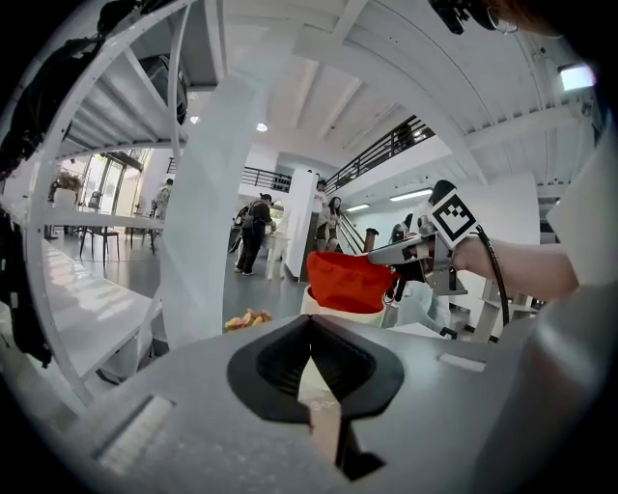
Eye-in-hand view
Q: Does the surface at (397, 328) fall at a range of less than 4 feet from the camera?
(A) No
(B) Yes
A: B
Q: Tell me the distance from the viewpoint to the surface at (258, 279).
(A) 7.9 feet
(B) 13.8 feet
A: A
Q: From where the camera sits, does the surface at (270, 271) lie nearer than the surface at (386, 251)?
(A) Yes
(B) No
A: B
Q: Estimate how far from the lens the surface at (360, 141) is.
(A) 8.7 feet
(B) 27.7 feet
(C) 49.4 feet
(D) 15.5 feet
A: D
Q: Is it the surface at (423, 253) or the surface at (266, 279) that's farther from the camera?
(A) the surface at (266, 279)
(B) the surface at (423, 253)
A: A
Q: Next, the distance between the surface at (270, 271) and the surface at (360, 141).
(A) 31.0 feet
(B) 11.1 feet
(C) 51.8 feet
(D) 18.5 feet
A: D
